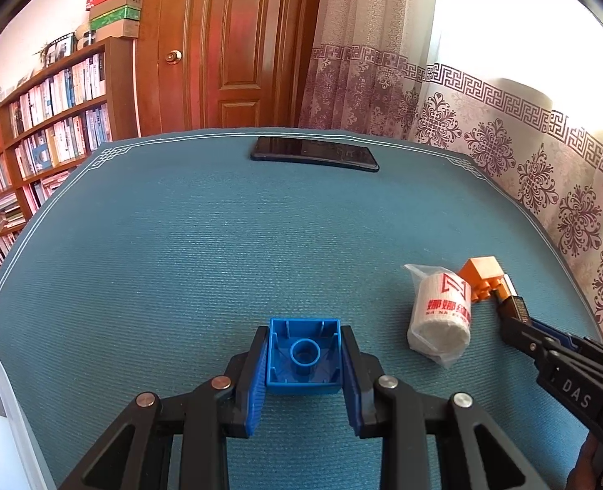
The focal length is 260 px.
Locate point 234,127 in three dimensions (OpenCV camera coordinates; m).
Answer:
(-0.312, -0.563, 1.092)

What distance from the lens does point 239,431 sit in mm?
59

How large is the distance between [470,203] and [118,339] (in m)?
0.40

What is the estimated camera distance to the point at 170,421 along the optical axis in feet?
0.19

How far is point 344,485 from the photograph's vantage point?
0.08 meters

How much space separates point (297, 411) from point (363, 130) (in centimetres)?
70.7

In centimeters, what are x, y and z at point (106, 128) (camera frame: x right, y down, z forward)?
(-84.0, -53.5, 78.3)

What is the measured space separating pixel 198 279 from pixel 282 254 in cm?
6.2

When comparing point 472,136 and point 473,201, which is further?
point 472,136

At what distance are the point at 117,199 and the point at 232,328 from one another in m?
0.22

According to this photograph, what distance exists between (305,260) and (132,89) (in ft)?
4.14

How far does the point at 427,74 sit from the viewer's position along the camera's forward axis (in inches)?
17.26

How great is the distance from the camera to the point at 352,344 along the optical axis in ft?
0.32

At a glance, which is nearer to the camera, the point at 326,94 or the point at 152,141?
the point at 152,141

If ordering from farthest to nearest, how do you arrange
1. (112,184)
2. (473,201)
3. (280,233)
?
(473,201), (112,184), (280,233)

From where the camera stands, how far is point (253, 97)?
1023 mm

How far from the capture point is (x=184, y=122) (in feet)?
3.33

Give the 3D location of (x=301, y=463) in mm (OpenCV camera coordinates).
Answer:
(0, 98, 84)

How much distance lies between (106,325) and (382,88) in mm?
741

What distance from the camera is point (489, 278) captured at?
0.470 feet

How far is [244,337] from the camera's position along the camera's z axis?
132mm

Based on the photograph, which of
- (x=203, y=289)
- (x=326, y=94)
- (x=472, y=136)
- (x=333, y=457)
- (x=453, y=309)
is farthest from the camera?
(x=326, y=94)

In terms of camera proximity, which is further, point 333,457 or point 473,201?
point 473,201
